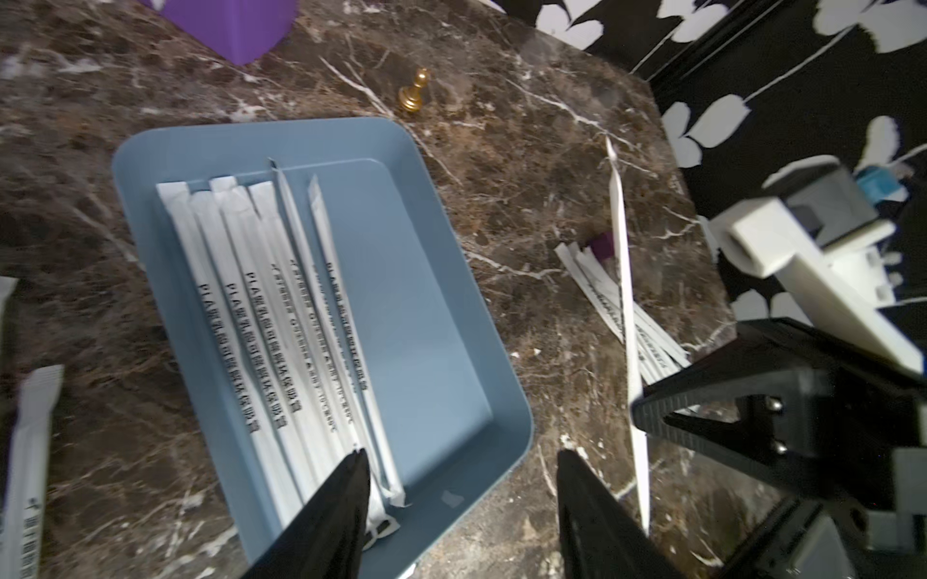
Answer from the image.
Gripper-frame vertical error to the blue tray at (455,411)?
down 11.9 cm
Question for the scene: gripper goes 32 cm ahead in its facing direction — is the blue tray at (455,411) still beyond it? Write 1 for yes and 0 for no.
0
